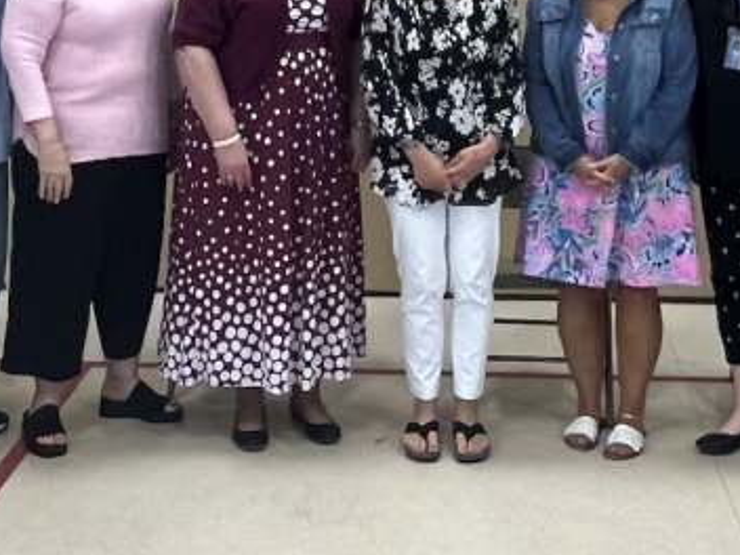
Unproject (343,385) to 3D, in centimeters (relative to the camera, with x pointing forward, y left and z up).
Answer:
(423, 8, -31)

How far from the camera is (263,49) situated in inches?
131

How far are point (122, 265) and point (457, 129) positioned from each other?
906mm

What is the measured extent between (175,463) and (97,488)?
0.24 m

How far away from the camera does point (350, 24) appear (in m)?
3.45

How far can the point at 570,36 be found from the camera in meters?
3.39

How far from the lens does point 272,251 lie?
3.45 metres

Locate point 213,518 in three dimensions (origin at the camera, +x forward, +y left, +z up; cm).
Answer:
(323, 35, -53)

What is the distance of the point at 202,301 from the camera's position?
3.49 meters

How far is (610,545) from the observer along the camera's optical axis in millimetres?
3108

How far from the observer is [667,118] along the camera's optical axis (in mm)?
3361

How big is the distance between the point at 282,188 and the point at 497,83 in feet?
1.86

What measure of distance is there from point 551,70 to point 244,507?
4.11ft

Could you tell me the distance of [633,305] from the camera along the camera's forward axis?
11.9 ft

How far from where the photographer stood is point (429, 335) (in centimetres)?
353

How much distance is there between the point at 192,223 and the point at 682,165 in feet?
3.88

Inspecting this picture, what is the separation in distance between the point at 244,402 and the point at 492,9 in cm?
117

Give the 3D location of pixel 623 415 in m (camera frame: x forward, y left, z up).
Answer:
(3.70, -0.64, -0.34)
